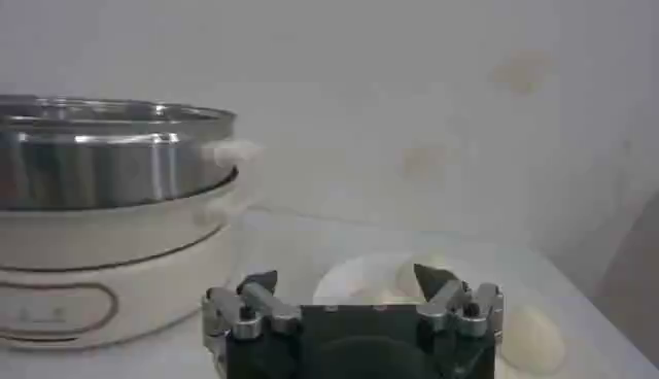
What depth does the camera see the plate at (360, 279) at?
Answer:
about 47.7 centimetres
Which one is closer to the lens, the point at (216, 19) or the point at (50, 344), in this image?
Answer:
the point at (50, 344)
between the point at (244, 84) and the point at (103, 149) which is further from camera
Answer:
the point at (244, 84)
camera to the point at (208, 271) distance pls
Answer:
about 38.6 centimetres
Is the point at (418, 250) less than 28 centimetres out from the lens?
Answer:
nope
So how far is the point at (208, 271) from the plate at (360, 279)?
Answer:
about 20.4 centimetres
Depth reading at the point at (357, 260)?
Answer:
about 51.3 centimetres
